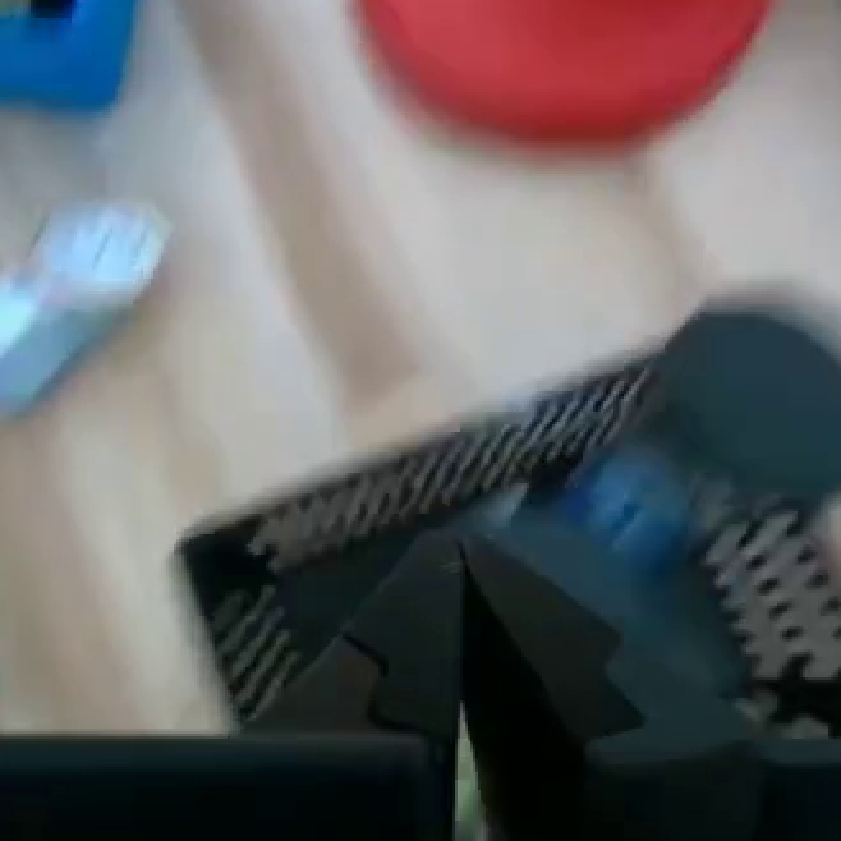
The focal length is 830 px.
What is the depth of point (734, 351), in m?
0.166
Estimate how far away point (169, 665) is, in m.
0.261
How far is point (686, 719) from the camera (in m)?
0.060
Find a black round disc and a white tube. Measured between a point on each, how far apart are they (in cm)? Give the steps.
Black round disc: pixel (763, 405), depth ≈ 16.3 cm
White tube: pixel (52, 308), depth ≈ 25.5 cm
Offset across the image ≈ 17.9 cm
Depth offset = 25.5 - 16.3 = 9.2 cm
Distance = √(offset across the image² + depth offset²) = √(17.9² + 9.2²) = 20.1 cm
